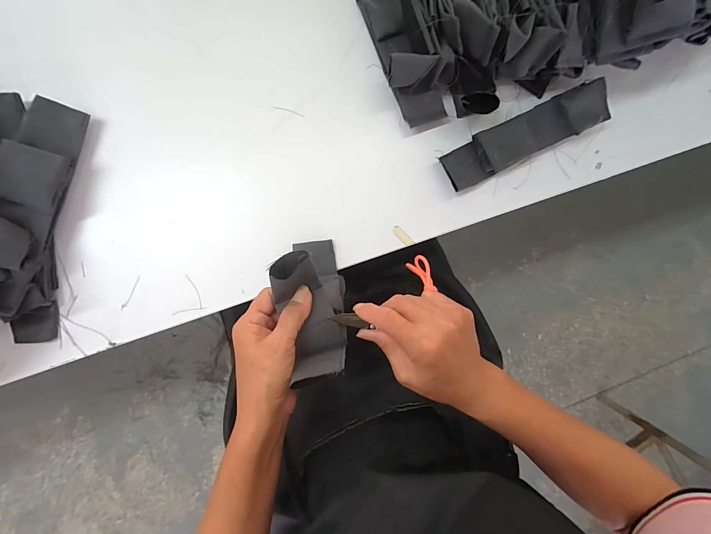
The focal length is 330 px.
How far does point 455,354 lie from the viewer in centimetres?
25.1

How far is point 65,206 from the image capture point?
31.9 centimetres

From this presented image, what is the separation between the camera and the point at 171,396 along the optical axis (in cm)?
109.3

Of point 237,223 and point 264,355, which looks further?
point 237,223

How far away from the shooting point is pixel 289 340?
0.26 metres

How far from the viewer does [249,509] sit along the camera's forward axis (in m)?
0.25

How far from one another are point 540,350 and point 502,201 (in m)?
1.04

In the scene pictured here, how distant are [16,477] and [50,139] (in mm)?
1456

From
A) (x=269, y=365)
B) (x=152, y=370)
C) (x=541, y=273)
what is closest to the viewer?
(x=269, y=365)

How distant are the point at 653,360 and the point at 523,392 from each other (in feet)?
4.54

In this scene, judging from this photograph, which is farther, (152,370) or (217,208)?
(152,370)

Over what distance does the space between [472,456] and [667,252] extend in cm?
143.5

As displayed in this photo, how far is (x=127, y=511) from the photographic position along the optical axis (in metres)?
1.14

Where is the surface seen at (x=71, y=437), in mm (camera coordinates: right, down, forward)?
(-943, 565, 1095)

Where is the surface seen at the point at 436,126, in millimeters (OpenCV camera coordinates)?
(89, -156, 366)

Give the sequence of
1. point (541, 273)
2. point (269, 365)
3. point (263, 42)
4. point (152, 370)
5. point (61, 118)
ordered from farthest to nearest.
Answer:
point (541, 273) > point (152, 370) > point (263, 42) > point (61, 118) > point (269, 365)

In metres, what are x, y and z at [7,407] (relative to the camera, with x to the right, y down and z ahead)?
(-1.123, 0.454, 1.065)

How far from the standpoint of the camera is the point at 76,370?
1088mm

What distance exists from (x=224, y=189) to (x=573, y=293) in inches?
51.69

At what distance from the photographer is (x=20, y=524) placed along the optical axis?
3.692 feet

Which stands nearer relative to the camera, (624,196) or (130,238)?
(130,238)

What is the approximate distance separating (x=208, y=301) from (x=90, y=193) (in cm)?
15.4

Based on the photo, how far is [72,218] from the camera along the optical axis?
0.33 meters
